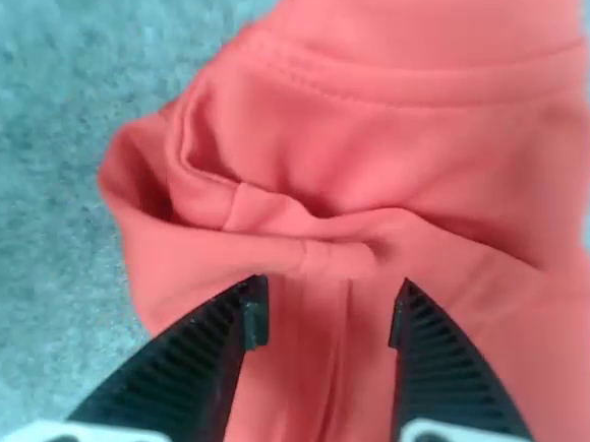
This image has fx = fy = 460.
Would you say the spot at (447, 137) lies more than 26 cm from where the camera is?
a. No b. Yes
a. No
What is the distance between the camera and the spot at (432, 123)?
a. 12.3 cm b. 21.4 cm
a. 12.3 cm
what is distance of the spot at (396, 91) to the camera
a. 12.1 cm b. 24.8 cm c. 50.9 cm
a. 12.1 cm
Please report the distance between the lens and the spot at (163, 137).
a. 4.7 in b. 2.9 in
a. 4.7 in
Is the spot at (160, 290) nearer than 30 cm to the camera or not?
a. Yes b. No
a. Yes
